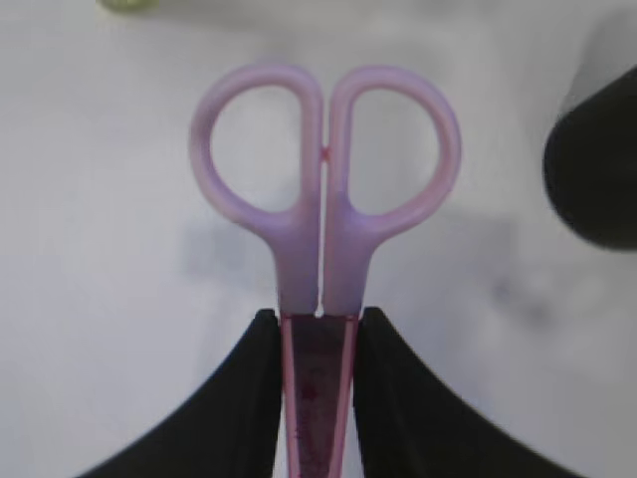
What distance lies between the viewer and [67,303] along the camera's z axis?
225mm

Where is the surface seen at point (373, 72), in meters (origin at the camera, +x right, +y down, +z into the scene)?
(0.027, -0.075, 0.249)

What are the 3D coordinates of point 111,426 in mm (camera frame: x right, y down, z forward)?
(-92, 91, 217)

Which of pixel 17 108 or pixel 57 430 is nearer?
pixel 57 430

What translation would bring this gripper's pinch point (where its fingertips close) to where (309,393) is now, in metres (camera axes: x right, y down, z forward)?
(-0.002, 0.018, 0.001)

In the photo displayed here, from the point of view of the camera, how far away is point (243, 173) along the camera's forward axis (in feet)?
0.788

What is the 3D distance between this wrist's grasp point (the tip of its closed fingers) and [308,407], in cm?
2.2

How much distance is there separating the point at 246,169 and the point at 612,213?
17.3cm

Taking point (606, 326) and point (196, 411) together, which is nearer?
point (196, 411)

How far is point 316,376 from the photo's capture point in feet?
0.392

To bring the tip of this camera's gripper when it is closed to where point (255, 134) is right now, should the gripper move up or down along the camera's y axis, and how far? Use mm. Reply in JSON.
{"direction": "up", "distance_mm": 68}

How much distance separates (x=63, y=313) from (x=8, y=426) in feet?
0.173

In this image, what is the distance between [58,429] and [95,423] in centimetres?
1.6

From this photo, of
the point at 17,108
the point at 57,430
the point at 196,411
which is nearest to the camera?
the point at 196,411

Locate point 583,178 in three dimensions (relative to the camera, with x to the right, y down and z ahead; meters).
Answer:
(0.122, -0.019, 0.228)

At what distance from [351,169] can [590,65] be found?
14.0 centimetres

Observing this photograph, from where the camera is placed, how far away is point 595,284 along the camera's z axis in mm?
244

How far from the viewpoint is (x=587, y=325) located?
24.0 centimetres

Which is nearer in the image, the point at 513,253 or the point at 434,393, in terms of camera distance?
the point at 434,393

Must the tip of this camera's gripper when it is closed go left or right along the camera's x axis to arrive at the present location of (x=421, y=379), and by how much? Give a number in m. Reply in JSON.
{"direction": "right", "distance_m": 0.019}

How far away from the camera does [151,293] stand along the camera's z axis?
0.746 feet

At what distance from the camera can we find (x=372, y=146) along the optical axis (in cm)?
24.6

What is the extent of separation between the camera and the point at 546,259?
244mm

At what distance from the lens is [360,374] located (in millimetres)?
107

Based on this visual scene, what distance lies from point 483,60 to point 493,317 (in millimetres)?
132

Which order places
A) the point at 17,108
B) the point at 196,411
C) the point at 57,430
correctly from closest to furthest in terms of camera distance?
the point at 196,411 → the point at 57,430 → the point at 17,108

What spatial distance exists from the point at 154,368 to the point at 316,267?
146 mm
